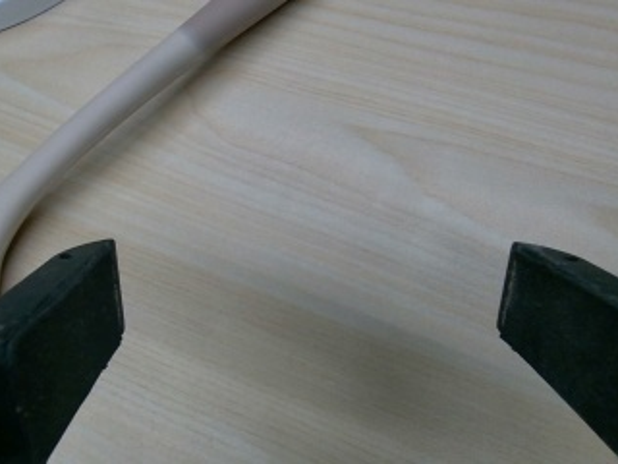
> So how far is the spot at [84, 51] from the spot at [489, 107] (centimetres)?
Somewhere around 16.7cm.
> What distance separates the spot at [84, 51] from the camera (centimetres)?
That's 17.4cm.
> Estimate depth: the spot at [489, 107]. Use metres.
About 0.159m.
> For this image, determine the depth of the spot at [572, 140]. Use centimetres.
Around 15.4cm.
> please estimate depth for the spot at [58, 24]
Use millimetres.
Roughly 178mm.
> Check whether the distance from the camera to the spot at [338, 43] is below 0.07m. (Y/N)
N.
